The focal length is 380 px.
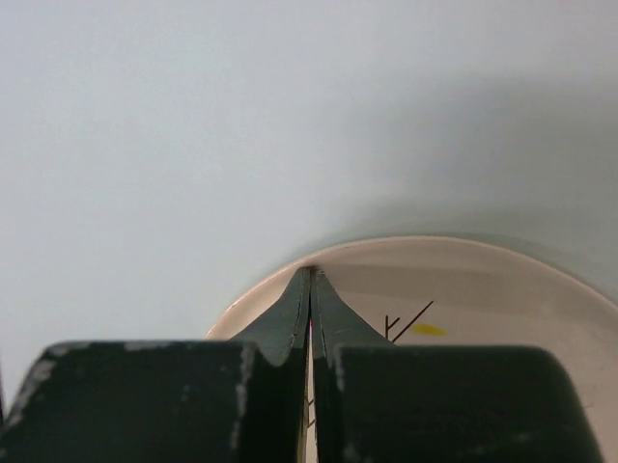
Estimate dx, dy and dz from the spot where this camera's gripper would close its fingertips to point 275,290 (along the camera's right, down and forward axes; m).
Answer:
(-0.015, 0.007, 0.012)

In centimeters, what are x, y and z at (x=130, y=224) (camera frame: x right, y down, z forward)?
(-8.6, -0.5, 17.8)

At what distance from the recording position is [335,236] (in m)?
0.157

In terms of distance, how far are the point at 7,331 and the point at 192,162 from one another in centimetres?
14.6

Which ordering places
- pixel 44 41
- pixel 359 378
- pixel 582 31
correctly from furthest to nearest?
pixel 44 41 > pixel 582 31 > pixel 359 378

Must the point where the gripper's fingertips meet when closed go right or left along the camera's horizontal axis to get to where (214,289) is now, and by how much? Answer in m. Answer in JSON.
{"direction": "left", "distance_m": 0.043}

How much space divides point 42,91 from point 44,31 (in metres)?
0.026

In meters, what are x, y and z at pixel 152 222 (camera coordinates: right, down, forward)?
(-0.075, -0.006, 0.175)

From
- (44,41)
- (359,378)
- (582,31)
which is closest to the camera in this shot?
(359,378)

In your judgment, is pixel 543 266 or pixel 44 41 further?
pixel 44 41

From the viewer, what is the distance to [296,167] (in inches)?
6.20

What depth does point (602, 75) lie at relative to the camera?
131 millimetres

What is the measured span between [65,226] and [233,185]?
0.301ft

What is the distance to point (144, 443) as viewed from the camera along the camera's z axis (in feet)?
0.095

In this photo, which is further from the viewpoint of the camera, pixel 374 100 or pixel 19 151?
pixel 19 151

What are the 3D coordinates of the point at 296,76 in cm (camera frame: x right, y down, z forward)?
(-0.7, -6.3, 15.2)

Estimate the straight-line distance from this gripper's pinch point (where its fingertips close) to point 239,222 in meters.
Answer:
0.041

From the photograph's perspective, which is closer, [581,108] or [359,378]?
[359,378]

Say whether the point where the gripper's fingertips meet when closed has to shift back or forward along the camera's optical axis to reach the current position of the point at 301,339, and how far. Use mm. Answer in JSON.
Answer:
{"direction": "back", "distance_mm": 67}

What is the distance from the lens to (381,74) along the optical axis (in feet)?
0.477

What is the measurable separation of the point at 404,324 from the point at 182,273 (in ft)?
0.333

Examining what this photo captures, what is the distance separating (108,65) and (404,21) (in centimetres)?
12.8

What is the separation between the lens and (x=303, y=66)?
150mm

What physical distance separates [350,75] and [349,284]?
0.083 m

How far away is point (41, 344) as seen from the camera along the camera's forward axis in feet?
0.659

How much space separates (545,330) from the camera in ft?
0.473

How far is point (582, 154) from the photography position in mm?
137
